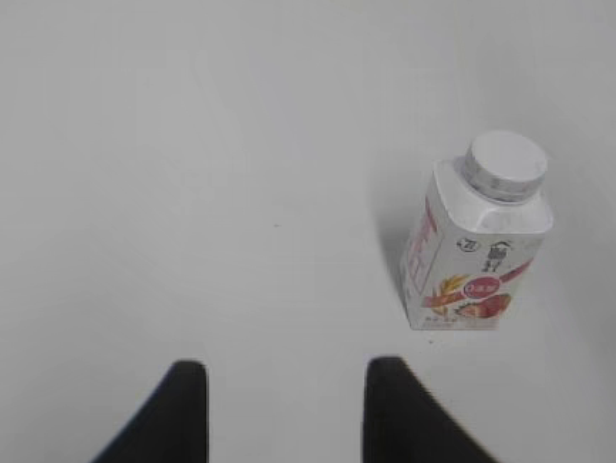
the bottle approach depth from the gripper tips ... 225 millimeters
